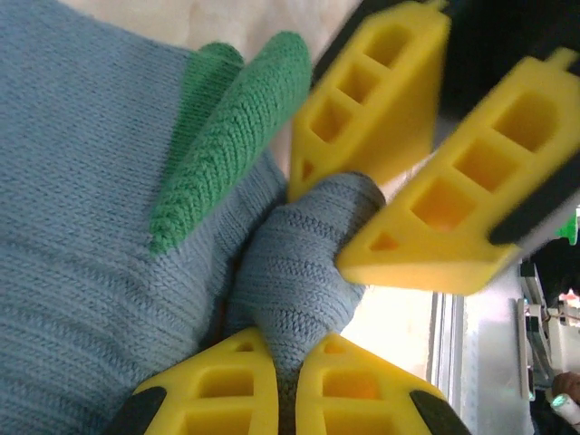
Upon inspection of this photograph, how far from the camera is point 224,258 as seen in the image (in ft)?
0.289

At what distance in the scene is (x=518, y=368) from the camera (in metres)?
0.585

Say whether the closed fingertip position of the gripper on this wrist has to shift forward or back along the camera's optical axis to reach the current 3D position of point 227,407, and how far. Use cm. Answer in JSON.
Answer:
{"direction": "back", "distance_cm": 3.5}

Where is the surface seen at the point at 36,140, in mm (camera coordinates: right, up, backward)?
(-46, 15, -65)

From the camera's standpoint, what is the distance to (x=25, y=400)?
0.198ft

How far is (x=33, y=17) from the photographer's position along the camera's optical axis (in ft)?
0.227

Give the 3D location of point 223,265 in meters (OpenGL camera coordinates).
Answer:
(-0.015, -0.011, -0.088)

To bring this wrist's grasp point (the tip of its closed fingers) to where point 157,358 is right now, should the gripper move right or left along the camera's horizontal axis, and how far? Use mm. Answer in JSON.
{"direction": "left", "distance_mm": 25}

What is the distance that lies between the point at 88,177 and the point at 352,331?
13.8 centimetres

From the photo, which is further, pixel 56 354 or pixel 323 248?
pixel 323 248

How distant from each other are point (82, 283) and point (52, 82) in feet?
0.129

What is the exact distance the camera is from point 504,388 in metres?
0.469

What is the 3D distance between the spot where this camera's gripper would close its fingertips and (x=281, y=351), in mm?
16

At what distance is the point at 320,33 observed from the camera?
0.567 feet

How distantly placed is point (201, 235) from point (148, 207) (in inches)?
0.50

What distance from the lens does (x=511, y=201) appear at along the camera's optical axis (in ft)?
0.227

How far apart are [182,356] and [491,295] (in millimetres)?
491

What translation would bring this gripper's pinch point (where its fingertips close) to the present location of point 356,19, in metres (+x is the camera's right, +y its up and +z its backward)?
(0.019, 0.089, -0.002)

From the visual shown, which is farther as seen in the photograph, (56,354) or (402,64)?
(402,64)

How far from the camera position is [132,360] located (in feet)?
0.218

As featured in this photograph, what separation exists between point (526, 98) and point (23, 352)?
0.106m

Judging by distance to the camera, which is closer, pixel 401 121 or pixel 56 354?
pixel 56 354

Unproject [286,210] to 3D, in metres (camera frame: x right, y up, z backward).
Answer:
(0.001, 0.002, -0.087)

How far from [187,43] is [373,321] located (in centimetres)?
15.4

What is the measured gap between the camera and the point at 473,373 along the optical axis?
346 mm
